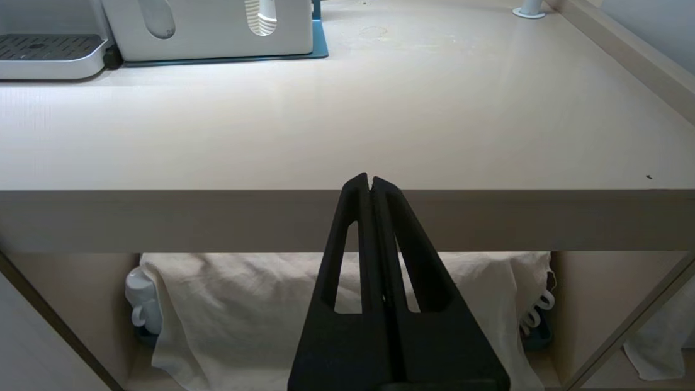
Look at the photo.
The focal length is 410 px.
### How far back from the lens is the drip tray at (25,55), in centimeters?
53.8

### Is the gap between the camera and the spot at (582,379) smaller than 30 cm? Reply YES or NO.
NO

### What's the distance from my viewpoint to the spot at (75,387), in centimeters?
66.5

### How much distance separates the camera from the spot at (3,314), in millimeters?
509

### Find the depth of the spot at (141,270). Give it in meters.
0.693

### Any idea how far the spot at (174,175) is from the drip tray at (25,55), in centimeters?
34.3

